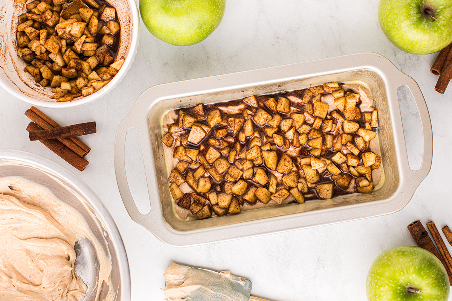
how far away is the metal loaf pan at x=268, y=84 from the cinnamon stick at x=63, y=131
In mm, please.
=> 215
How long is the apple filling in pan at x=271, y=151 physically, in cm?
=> 21.9
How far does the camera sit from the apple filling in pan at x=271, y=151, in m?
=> 0.374
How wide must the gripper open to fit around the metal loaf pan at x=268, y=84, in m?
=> 0.152
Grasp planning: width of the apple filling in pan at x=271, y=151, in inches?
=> 4.5
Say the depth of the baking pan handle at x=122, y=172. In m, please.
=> 0.331
